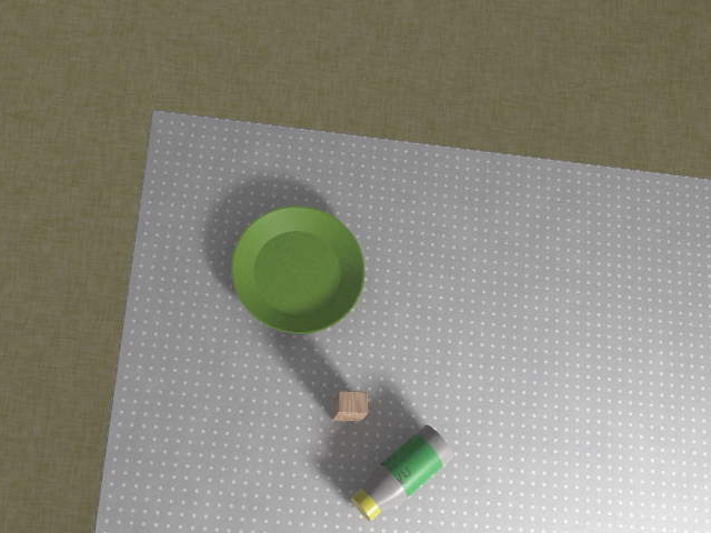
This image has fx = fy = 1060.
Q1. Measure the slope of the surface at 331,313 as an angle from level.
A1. ~31 degrees.

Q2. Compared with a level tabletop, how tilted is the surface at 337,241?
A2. ~31 degrees.

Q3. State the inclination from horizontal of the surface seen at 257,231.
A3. ~31 degrees.

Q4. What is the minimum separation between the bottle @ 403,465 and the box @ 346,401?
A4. ~1.8 inches.

